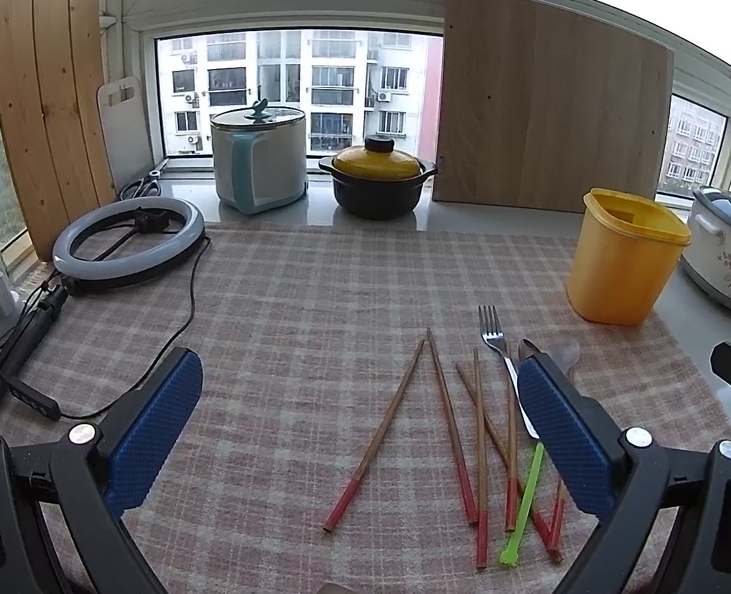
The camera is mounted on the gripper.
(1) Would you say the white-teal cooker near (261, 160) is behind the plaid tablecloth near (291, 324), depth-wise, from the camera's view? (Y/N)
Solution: Y.
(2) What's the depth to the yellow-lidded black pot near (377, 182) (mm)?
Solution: 568 millimeters.
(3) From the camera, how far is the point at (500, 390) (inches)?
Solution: 14.0 inches.
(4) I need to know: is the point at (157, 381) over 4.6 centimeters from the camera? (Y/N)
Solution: Y.
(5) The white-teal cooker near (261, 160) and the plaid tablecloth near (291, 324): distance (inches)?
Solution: 11.4 inches.
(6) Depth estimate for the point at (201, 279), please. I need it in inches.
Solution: 18.3 inches.
